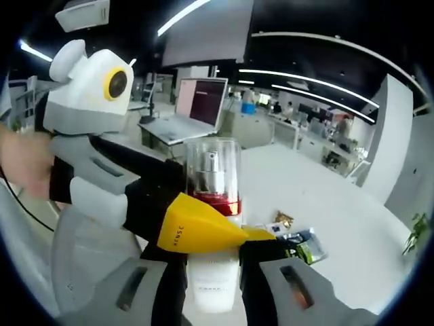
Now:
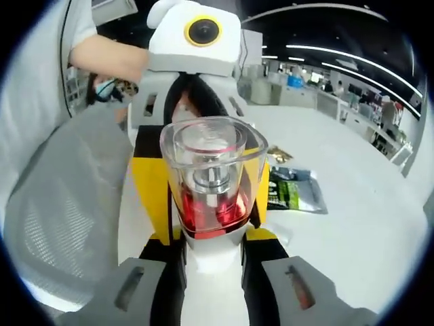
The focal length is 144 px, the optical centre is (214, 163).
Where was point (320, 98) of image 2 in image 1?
[277, 126]
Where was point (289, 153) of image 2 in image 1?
[289, 215]
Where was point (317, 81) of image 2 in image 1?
[266, 102]
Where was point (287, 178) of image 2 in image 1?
[299, 242]
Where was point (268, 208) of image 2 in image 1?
hidden
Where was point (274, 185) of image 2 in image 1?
[295, 251]
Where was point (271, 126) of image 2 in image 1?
[261, 183]
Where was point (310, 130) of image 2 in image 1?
[289, 177]
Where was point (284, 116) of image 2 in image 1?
[263, 164]
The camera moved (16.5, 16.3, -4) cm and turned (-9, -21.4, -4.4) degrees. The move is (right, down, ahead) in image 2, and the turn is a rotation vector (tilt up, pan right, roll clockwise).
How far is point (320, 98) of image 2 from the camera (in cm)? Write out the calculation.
In image 1: (277, 126)
Lens distortion: too large to triangulate
Depth ≈ 141.3 cm
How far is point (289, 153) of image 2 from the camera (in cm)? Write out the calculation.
In image 1: (289, 215)
Lens distortion: too large to triangulate
Depth ≈ 35.1 cm
